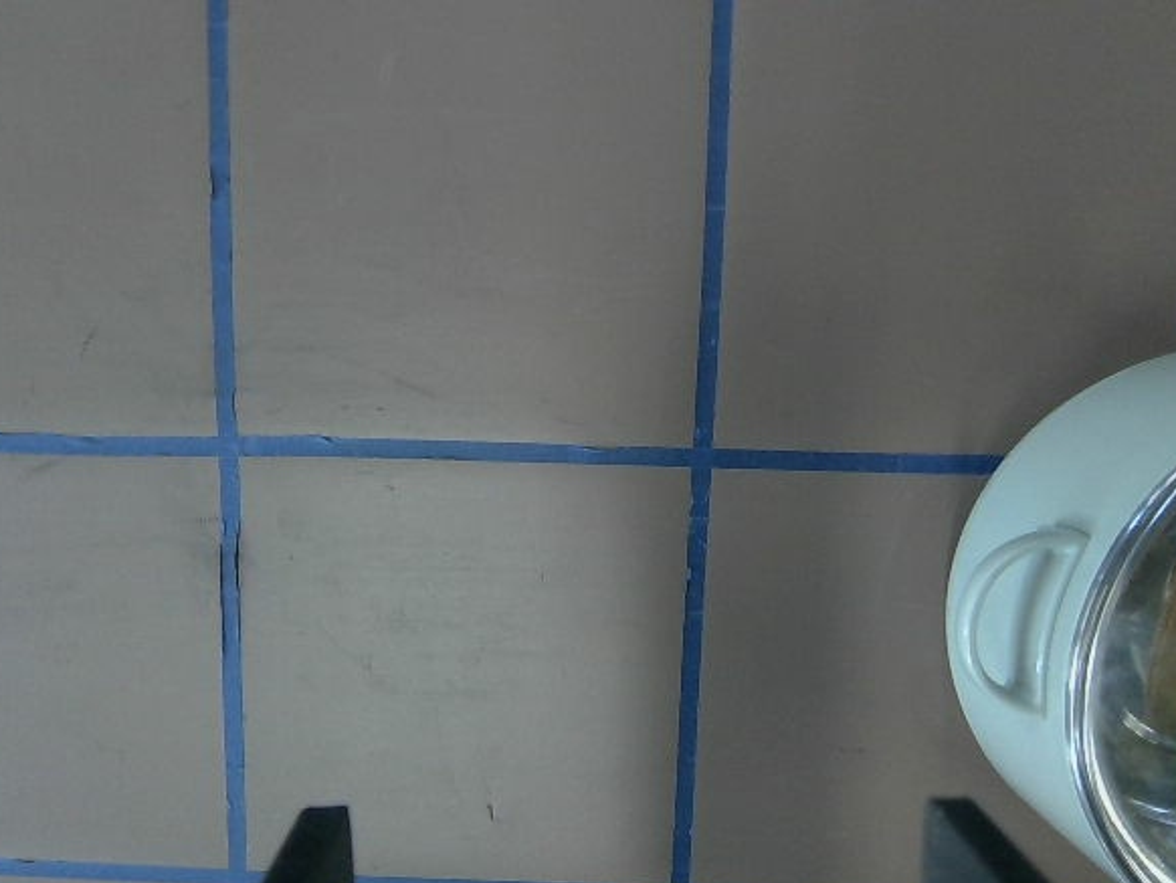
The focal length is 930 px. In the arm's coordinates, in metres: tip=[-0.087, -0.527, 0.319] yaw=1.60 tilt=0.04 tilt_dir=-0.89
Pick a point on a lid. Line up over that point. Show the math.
Lid: at (1132, 712)
Where the gripper would land: (603, 519)
Gap right in the picture ≈ 0.207 m
Gap up in the picture ≈ -0.061 m
Picture right, in the arm's axes = (cos(yaw), sin(yaw)) = (cos(1.60), sin(1.60)) = (-0.029, 1.000)
Picture up, in the arm's axes = (-sin(yaw), cos(yaw)) = (-1.000, -0.029)
Move = gap right × picture right + gap up × picture up = 0.207 × (-0.029, 1.000) + (-0.061) × (-1.000, -0.029) = (0.055, 0.209) m
New position = tip + move = (-0.087, -0.527) + (0.055, 0.209) = (-0.032, -0.318) m
Distance to move = √(0.055² + 0.209²) = 0.216 m
Lined up before moving (within 0.02 m)? 0.216 ≥ 0.02, so no
